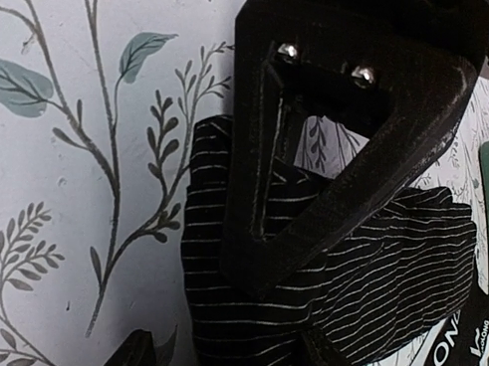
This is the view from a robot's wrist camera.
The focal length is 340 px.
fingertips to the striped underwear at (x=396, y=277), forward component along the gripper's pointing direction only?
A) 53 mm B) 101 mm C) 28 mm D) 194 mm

A)

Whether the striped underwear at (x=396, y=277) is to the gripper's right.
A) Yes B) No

A)

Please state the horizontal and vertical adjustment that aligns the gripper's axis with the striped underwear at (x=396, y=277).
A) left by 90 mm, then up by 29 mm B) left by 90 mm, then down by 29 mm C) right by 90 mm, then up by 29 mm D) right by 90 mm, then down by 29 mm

D)

